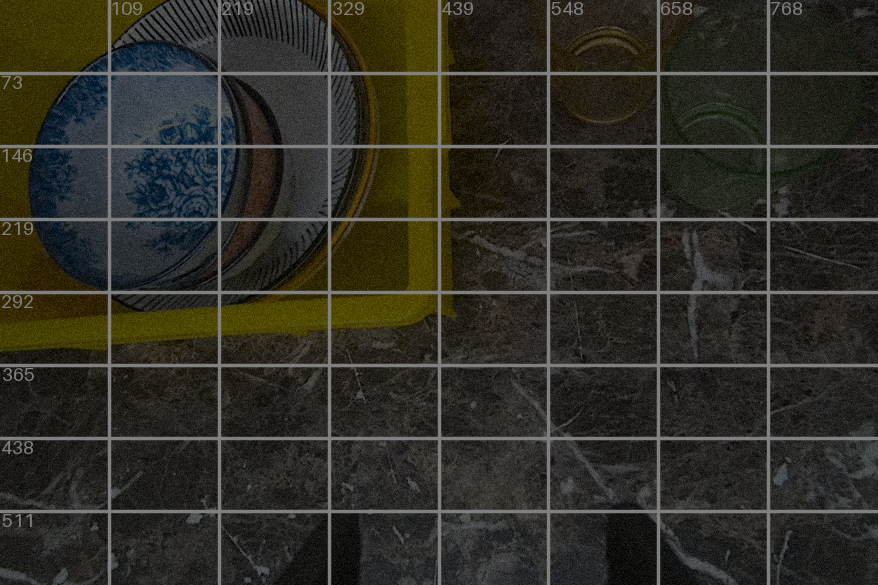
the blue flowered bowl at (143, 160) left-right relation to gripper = left
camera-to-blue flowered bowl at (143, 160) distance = 30.0 cm
